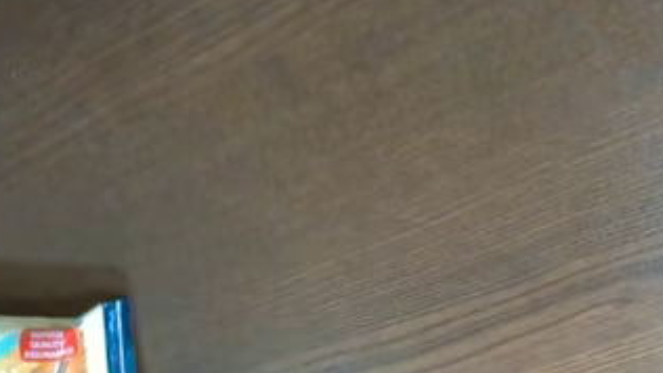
Point [292, 330] appears at a camera distance of 35cm.
The range from the camera to point [653, 114] is 27cm.
From where the picture was taken, point [626, 181] is about 28cm away.
The distance separating point [166, 172] and point [626, 181] is roughly 21cm.
Measured from the camera, point [166, 172] is 34cm away.
Judging by eye, point [523, 290] is 30cm from the camera.
